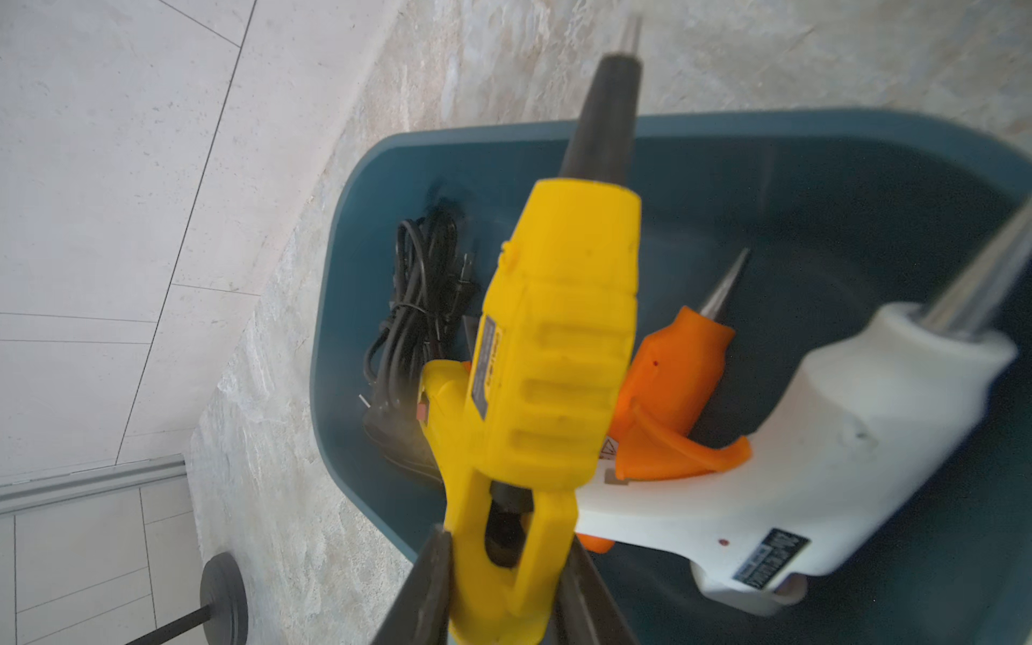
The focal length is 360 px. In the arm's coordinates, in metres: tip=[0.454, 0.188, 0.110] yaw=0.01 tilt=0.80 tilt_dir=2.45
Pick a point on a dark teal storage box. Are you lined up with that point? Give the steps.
Dark teal storage box: at (883, 193)
Where the gripper would land if lowered straight down: (575, 497)
Error right in the picture ≈ 0.077 m
Error up in the picture ≈ 0.083 m
Picture right, in the arm's axes = (cos(yaw), sin(yaw)) = (cos(0.01), sin(0.01)) = (1.000, 0.010)
Picture up, in the arm's axes = (-sin(yaw), cos(yaw)) = (-0.010, 1.000)
Move = error right · picture right + error up · picture up = 0.077 · (1.000, 0.010) + 0.083 · (-0.010, 1.000) = (0.076, 0.084) m
Target = tip + move = (0.454, 0.188) + (0.076, 0.084) = (0.530, 0.272) m
Distance to move = √(0.076² + 0.084²) = 0.113 m
Lined up (within 0.02 m)? 0.113 ≥ 0.02, so no
